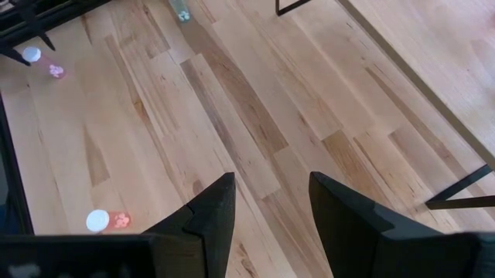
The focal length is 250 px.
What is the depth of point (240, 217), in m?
0.359
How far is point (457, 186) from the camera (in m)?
0.351
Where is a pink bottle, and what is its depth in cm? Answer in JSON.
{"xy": [33, 56], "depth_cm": 39.0}
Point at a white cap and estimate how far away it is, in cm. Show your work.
Pixel: (98, 217)
Opposite edges: (87, 220), (109, 220)
Apparent size = 109 - 87 = 22 px
True size ~ 2.8 cm
Depth = focal length * true size / apparent size = 250 * 2.8 / 22 = 31.8 cm
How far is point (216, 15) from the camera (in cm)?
47.4
